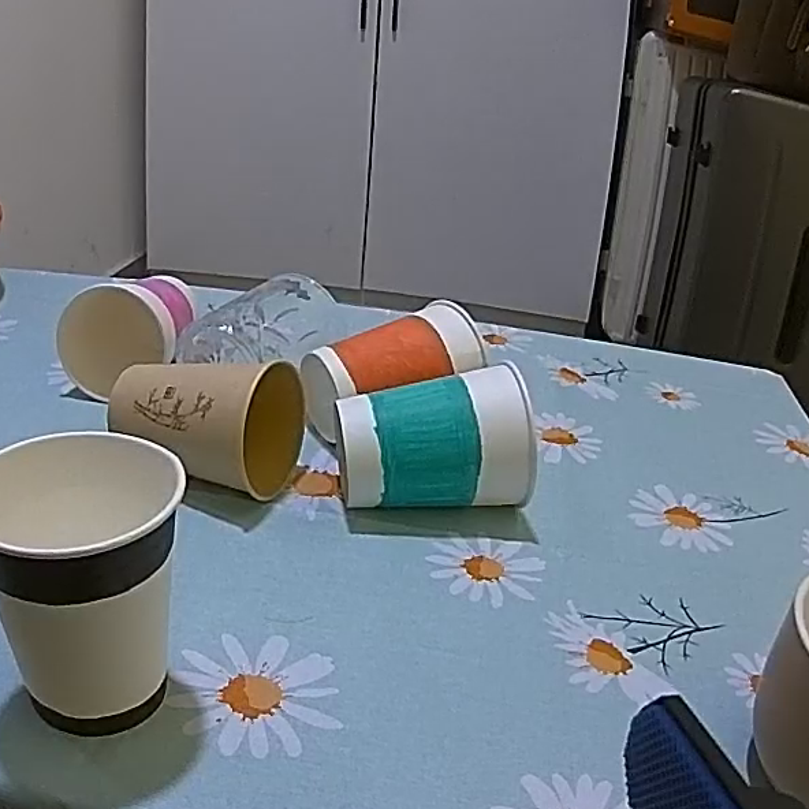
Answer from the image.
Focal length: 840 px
To get the brown paper cup @ (x=228, y=425) out of the picture by the shortest sideways route, do I slide it right or left? left
Towing the black-banded white paper cup @ (x=70, y=517) and the orange-sleeved cup @ (x=427, y=345) away from the lens together, is the orange-sleeved cup @ (x=427, y=345) the trailing one? no
The black-banded white paper cup @ (x=70, y=517) never gets reached by a sideways scan starting at the image centre if the scan goes which way, left or right? right
Would pulling the brown paper cup @ (x=228, y=425) toward the orange-sleeved cup @ (x=427, y=345) mean dragging it to the right in the image? yes
To touch the orange-sleeved cup @ (x=427, y=345) and then the black-banded white paper cup @ (x=70, y=517), should the gripper travel to the right or left? left
